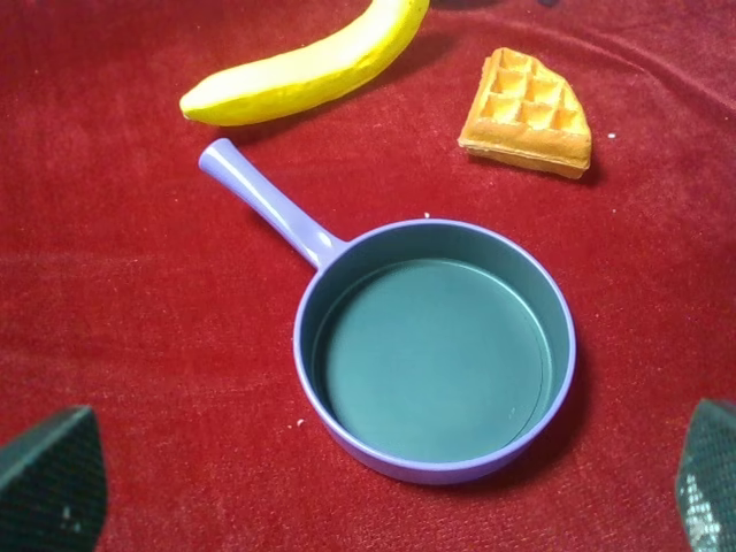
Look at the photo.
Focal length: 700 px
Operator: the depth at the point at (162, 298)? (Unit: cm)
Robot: About 41.7 cm
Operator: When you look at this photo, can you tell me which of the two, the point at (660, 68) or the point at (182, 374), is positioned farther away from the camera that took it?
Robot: The point at (660, 68)
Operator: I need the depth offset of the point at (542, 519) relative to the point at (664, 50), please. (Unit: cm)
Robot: About -16.9 cm
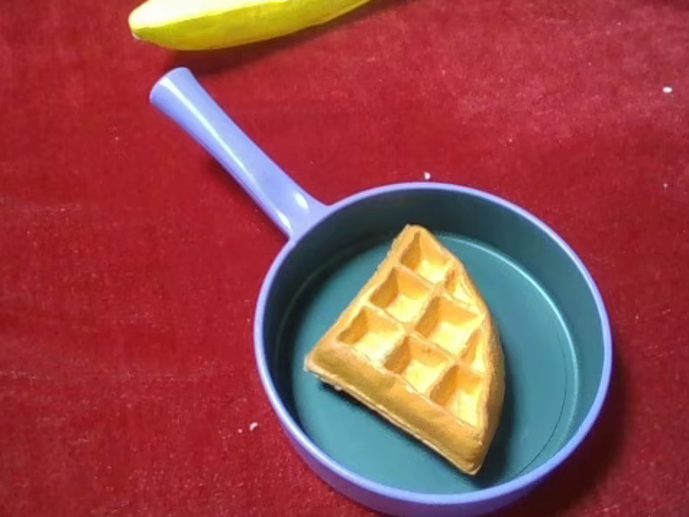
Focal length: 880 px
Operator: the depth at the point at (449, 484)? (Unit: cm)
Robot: About 35.5 cm
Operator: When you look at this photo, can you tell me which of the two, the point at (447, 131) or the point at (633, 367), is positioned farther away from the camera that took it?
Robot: The point at (447, 131)
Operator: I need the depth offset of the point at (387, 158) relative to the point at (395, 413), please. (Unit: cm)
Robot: About 9.9 cm
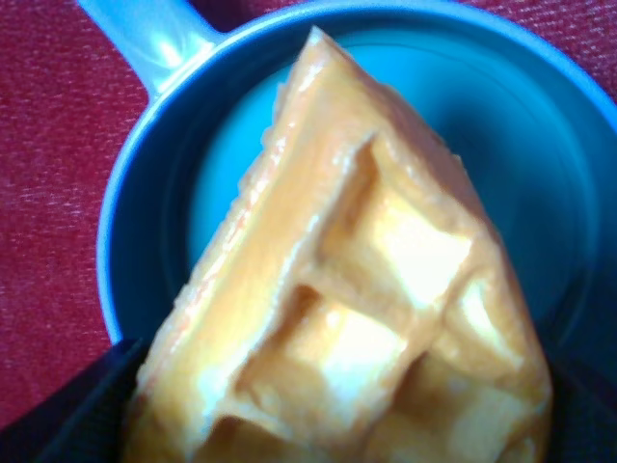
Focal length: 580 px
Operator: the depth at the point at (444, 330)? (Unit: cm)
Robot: About 8.5 cm
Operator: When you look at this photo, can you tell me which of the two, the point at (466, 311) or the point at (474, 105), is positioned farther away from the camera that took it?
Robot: The point at (474, 105)
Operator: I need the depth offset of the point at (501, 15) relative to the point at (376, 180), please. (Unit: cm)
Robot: About 8.0 cm
